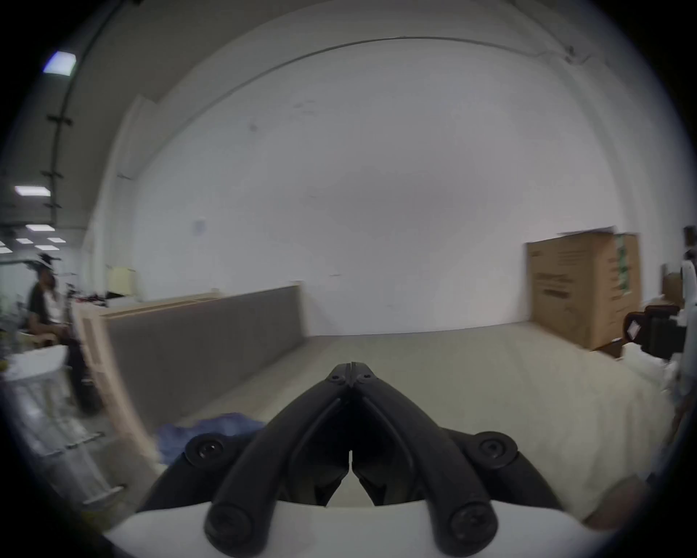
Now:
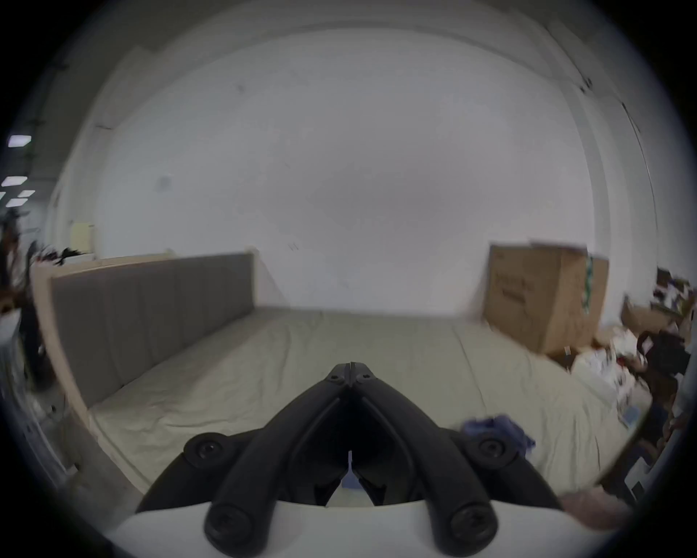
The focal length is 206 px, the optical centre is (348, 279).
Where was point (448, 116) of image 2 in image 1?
[460, 125]
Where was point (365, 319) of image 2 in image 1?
[415, 338]
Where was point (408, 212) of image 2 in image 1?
[442, 228]
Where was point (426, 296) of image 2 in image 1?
[471, 307]
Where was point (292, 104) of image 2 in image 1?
[313, 141]
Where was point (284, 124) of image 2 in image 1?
[309, 161]
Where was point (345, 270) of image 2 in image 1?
[390, 293]
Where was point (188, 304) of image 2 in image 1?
[244, 339]
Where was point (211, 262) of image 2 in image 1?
[262, 299]
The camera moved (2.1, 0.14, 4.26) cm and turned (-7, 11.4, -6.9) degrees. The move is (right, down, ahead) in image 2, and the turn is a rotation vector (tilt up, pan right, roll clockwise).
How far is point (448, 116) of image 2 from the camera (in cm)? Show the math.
In image 1: (460, 125)
Lens distortion: too large to triangulate
Estimated depth ≈ 101.4 cm
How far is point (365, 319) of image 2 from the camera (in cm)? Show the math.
In image 1: (415, 338)
Lens distortion: small
Without the rotation = (415, 338) rotated by (7, -11.4, 6.9) degrees = (365, 314)
Shift in y = 314 - 319 = -5 px, too small to triangulate
Estimated depth ≈ 112.7 cm
